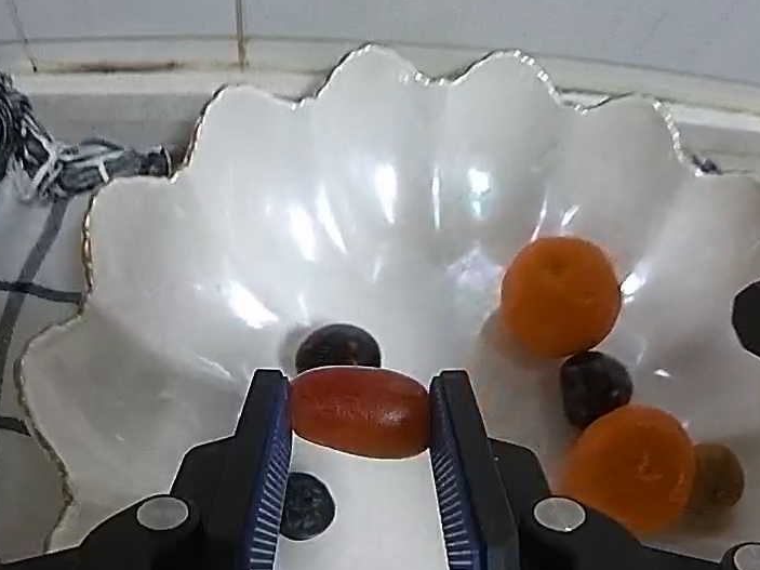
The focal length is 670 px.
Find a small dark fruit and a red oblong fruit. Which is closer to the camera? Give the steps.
Small dark fruit: pixel (591, 381), depth ~ 22.4 cm
Red oblong fruit: pixel (357, 410), depth ~ 12.5 cm
Compare the depths: 12.5 < 22.4
Closer: red oblong fruit
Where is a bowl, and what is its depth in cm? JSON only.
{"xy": [381, 200], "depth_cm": 27.1}
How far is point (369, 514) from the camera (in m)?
0.210
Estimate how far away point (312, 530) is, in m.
0.198
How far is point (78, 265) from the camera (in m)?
0.272
